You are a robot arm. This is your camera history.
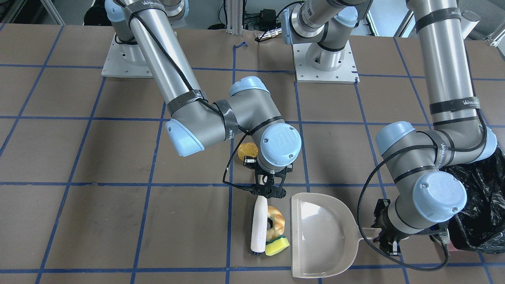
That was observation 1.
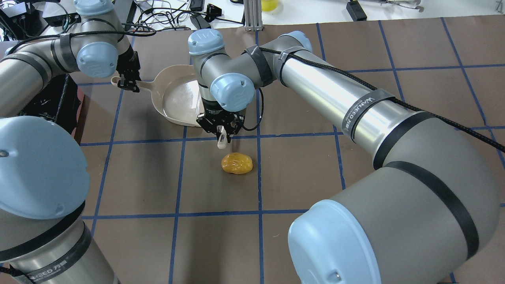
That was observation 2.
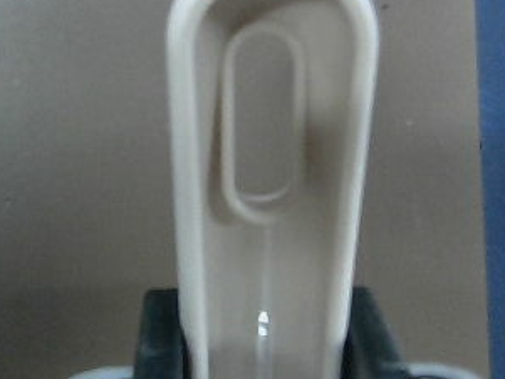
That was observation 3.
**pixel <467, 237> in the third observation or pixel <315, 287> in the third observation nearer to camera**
pixel <315, 287> in the third observation

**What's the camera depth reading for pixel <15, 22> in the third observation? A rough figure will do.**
approximately 21 centimetres

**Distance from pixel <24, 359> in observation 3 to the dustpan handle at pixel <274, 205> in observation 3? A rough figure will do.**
approximately 11 centimetres

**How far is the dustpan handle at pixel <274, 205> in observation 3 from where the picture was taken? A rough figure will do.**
approximately 16 centimetres

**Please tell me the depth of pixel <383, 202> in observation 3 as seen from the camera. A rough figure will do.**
approximately 22 centimetres

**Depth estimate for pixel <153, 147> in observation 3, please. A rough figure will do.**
approximately 22 centimetres

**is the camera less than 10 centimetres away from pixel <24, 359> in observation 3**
no

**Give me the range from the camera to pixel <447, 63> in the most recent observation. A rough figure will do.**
approximately 22 centimetres

